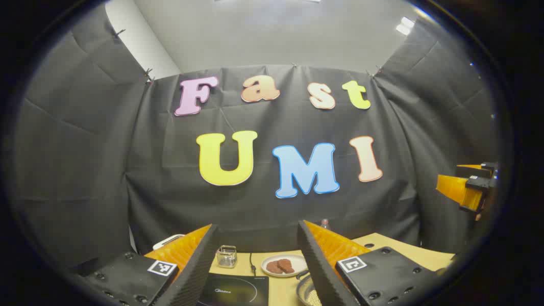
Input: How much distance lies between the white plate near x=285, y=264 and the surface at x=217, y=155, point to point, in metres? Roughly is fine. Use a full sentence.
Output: The white plate near x=285, y=264 and the surface at x=217, y=155 sit about 0.73 metres from each other.
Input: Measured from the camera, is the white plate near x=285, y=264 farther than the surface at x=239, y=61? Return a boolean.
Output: False
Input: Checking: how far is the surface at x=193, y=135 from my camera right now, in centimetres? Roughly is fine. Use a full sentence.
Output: The surface at x=193, y=135 lies at roughly 89 centimetres from the camera.
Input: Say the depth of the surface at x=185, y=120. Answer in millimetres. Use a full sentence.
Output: The z-distance from the camera to the surface at x=185, y=120 is 926 millimetres.
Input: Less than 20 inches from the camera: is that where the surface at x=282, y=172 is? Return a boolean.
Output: False
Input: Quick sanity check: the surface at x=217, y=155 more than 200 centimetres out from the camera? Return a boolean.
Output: False
